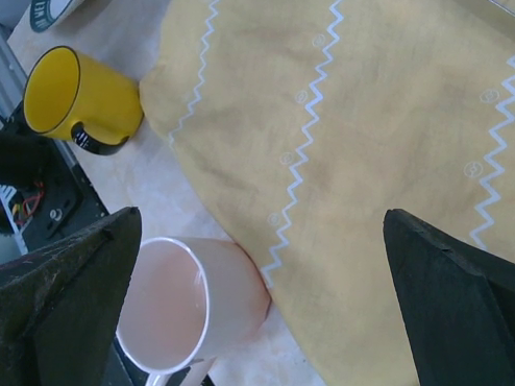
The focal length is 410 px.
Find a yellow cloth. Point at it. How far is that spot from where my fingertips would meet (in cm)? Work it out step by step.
Where the fingertips would meet: pixel (262, 213), depth ≈ 14.9 cm
Yellow cloth: pixel (356, 113), depth ≈ 30.8 cm
Forward = object depth − fingertip depth = 30.8 − 14.9 = 15.9 cm
Right of the fingertips ≈ 6.6 cm
Down from the fingertips ≈ -5.4 cm
Total distance = √(forward² + right² + down²) = √(15.9² + 6.6² + (-5.4)²) = 18.0 cm
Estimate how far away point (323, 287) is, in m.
0.30
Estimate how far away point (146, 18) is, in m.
0.47
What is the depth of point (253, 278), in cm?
30.6
